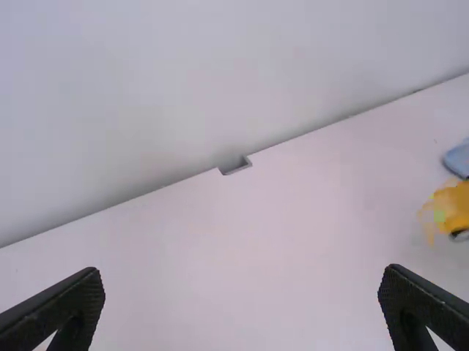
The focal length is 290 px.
- How far to the side of the end effector does the yellow taxi seen at <453, 207> lie? Measure in meters. Leave out the unit. Count right as positive.
= 0.244
- How far must I push the gripper forward so the fingertips line up with the yellow taxi seen at <453, 207>? Measure in meters. Leave out the unit.
= 0.207
